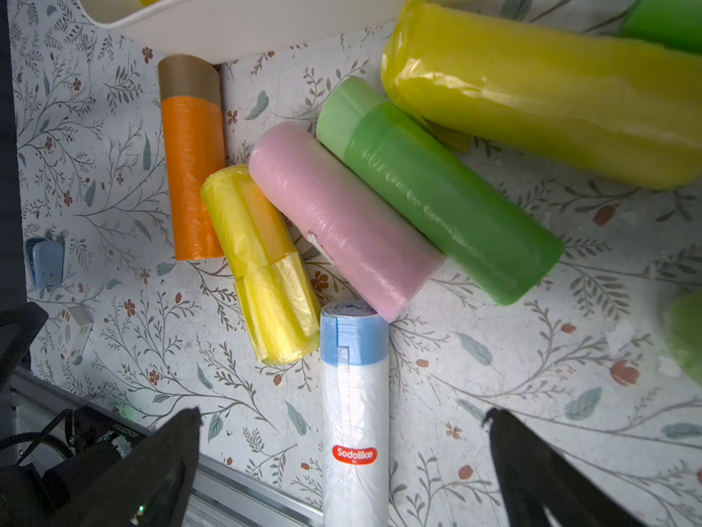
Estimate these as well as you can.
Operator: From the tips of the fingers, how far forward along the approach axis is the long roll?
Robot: Approximately 2.5 inches
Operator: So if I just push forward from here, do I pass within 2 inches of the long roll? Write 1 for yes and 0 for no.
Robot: 0
